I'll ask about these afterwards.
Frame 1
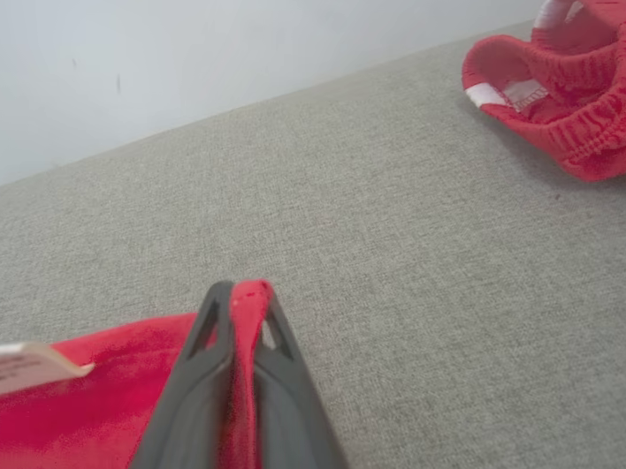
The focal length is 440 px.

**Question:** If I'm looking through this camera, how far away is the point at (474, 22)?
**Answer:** Roughly 0.487 meters

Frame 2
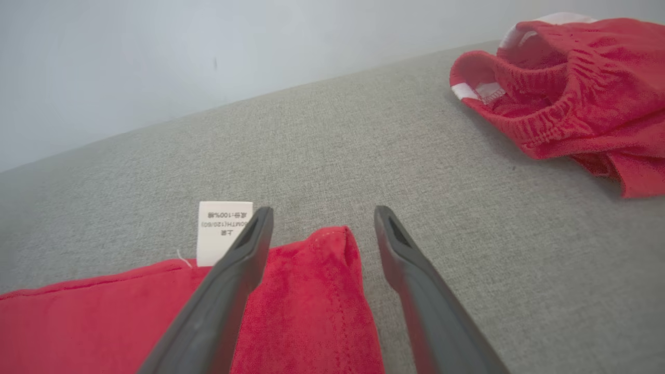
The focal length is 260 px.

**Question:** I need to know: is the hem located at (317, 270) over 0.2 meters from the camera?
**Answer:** No

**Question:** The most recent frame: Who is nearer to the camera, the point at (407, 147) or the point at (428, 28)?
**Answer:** The point at (407, 147)

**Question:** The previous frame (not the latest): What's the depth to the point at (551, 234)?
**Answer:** Roughly 0.174 meters

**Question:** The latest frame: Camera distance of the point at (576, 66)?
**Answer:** Roughly 0.121 meters

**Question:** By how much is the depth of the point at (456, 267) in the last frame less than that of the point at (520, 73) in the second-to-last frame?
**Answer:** 0.123 meters

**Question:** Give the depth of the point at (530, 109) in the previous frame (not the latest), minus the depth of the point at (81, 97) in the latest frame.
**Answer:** -0.154 meters

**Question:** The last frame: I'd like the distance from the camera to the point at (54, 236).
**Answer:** Roughly 0.159 meters

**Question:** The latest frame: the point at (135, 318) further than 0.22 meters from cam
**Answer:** No

